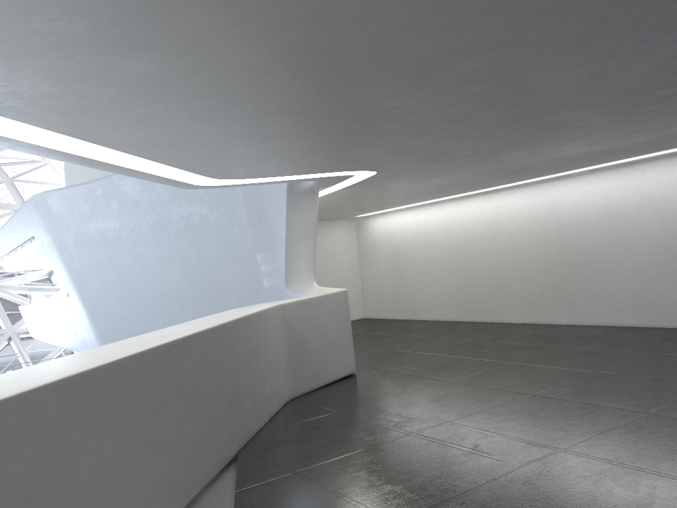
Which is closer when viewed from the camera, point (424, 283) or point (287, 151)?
point (287, 151)

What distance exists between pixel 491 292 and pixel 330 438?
10827 mm

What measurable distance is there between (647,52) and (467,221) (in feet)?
41.3

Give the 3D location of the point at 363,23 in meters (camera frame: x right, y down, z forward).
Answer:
(0.17, -1.53, 3.91)

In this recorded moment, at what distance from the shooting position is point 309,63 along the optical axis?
450 centimetres

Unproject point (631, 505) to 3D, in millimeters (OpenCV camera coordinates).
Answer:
(2463, 2113, 4925)

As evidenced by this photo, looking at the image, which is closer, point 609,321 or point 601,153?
point 601,153

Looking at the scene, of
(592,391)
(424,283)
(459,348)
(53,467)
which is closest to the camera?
(53,467)

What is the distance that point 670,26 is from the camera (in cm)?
483

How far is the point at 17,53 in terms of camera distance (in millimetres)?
3634

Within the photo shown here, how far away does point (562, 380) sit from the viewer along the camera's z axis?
9.46 metres

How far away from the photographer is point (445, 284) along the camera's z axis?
1891 centimetres

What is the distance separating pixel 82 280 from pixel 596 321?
15784mm

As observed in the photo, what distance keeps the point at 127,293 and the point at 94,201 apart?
129 inches

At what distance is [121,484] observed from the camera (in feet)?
16.0

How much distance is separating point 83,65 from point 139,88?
2.00 ft

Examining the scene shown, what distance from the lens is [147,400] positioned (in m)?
5.44

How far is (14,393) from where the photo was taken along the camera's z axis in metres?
3.84

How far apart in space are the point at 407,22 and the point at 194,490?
5.03 meters

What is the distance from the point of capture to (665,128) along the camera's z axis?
31.1ft

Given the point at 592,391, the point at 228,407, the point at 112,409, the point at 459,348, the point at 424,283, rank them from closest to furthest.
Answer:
the point at 112,409 < the point at 228,407 < the point at 592,391 < the point at 459,348 < the point at 424,283

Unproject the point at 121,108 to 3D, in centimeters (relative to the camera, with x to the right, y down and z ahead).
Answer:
(-184, -123, 497)

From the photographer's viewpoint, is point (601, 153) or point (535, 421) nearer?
point (535, 421)
